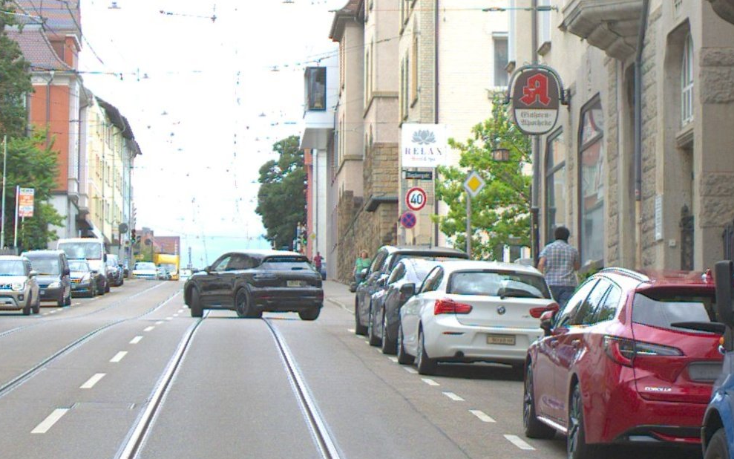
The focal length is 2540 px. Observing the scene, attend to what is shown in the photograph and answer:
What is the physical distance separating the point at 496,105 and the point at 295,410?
56241mm

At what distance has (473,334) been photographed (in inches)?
1200

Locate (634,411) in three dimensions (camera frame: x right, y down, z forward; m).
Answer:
(1.81, 1.23, 17.30)

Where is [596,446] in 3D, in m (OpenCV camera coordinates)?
(1.63, 1.53, 18.18)

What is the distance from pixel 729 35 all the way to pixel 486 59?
156ft

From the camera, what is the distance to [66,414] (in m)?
22.3

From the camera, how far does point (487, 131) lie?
79253mm

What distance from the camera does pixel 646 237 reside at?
125 ft

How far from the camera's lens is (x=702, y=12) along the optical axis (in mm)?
33811

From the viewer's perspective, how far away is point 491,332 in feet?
99.9

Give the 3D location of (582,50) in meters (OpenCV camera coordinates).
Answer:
(3.82, -3.15, 45.48)

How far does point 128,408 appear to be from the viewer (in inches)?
922

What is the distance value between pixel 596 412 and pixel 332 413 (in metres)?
5.15

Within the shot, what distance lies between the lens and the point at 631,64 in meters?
39.8

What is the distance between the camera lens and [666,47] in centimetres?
3627
